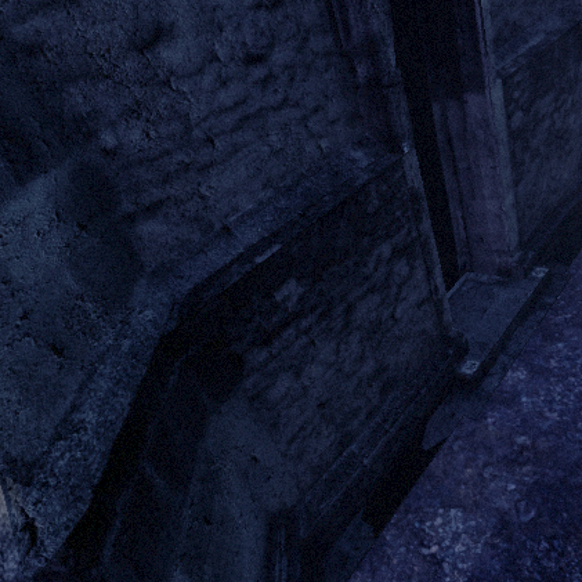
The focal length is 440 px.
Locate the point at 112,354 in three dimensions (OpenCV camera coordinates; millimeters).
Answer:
(-802, 286, 1972)

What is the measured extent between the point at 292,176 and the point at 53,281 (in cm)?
179

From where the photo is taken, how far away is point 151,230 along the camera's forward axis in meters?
2.48

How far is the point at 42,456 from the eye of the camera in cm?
149

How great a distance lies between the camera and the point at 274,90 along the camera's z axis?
2.88 m

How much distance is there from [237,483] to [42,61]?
2.52 metres

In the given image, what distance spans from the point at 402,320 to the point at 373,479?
1.37m

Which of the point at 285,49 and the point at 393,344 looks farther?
the point at 393,344

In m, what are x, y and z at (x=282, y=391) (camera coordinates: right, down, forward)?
(-0.06, 0.69, 3.04)

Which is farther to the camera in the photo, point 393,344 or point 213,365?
point 393,344

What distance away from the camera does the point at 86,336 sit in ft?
6.31

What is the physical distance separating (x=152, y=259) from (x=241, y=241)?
57cm

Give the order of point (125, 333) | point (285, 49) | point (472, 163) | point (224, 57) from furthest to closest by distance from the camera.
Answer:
point (472, 163) → point (285, 49) → point (224, 57) → point (125, 333)

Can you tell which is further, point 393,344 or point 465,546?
point 393,344

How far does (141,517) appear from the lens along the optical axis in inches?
70.7

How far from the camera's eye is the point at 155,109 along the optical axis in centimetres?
239

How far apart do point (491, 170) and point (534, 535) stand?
3.36 metres

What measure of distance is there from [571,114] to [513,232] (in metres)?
1.93

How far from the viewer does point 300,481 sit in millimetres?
3313

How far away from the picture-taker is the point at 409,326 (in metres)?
3.95

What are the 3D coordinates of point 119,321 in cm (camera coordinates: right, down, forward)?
(-84, 15, 214)

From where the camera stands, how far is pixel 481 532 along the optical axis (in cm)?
327

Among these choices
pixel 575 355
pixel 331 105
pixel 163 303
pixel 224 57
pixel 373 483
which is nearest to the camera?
pixel 163 303
